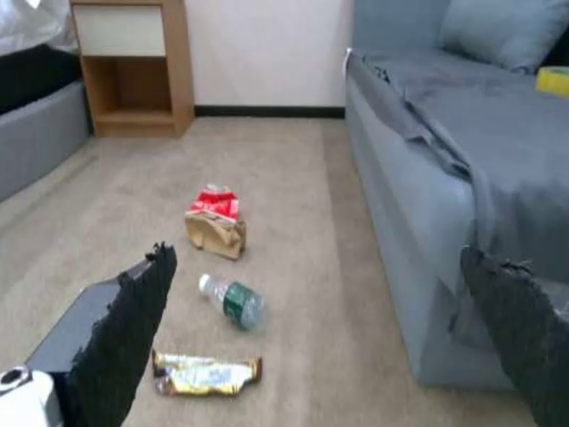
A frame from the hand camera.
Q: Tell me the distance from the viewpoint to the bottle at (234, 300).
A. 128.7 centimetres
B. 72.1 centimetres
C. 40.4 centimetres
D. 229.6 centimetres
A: B
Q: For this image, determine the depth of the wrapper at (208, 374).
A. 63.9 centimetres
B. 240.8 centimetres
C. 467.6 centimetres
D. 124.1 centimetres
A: A
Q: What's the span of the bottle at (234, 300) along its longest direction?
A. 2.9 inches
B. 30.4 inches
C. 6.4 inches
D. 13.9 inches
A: C
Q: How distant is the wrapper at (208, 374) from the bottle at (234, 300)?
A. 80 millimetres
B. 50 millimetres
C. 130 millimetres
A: C
